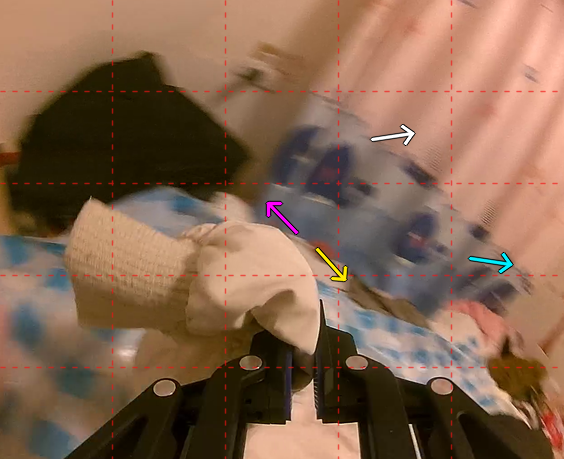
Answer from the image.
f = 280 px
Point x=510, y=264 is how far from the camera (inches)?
Approximately 41.3 inches
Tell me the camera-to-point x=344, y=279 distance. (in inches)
Approximately 32.7 inches
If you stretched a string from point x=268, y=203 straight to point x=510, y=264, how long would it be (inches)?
Approximately 48.6 inches
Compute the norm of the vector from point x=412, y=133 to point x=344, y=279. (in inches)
Approximately 20.8 inches
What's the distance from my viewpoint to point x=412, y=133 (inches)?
Approximately 31.9 inches
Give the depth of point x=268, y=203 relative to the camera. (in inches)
Approximately 34.1 inches
